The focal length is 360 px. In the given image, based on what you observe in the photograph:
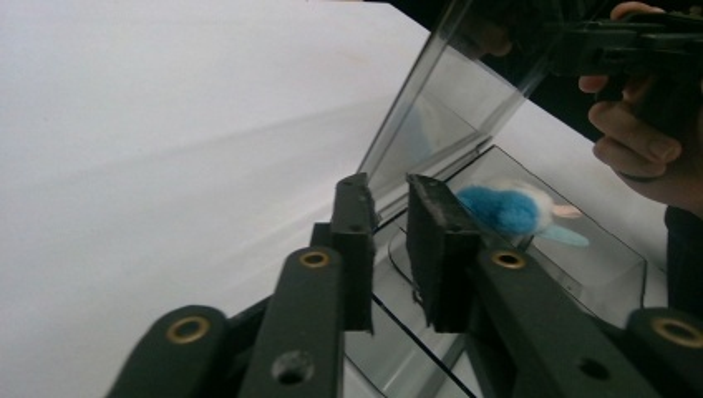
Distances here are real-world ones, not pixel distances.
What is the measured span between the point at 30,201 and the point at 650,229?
49.7 cm

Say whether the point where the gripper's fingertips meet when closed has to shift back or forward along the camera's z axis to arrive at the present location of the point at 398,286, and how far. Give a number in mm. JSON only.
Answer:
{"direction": "forward", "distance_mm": 84}

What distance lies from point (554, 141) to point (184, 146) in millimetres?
429

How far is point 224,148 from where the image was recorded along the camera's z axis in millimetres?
222

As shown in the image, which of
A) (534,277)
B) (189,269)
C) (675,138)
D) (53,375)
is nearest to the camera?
(534,277)

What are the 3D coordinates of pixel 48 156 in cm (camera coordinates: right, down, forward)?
(-14.6, -2.1, 17.3)

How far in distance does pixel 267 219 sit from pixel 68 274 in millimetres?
88

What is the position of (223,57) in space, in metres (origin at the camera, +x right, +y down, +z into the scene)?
(-0.106, -0.118, 0.297)

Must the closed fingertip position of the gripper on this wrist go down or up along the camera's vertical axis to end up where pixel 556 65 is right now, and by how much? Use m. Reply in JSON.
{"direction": "up", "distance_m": 0.077}

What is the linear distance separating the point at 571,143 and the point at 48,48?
1.761 ft

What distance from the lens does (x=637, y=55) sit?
195 mm

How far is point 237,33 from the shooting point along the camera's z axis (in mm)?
334

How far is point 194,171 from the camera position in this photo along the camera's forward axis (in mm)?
201

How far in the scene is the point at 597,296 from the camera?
0.816 feet

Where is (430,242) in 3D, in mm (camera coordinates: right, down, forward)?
(18, 10, 84)

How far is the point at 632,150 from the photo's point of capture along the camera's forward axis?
0.805 feet

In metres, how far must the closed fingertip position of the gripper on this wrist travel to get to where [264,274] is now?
0.087

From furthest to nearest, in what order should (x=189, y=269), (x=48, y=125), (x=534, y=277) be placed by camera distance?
(x=48, y=125)
(x=189, y=269)
(x=534, y=277)

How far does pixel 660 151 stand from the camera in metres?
0.228

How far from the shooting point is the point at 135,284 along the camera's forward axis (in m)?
0.147

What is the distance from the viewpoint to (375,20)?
52.2cm

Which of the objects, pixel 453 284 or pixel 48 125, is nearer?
pixel 453 284

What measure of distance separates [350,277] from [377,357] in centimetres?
9.1

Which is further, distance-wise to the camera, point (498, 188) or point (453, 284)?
point (498, 188)

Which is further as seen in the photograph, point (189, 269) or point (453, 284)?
point (189, 269)

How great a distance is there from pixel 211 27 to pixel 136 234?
9.45 inches

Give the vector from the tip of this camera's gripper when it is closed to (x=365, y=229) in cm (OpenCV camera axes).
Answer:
(-0.7, 0.5, -3.3)
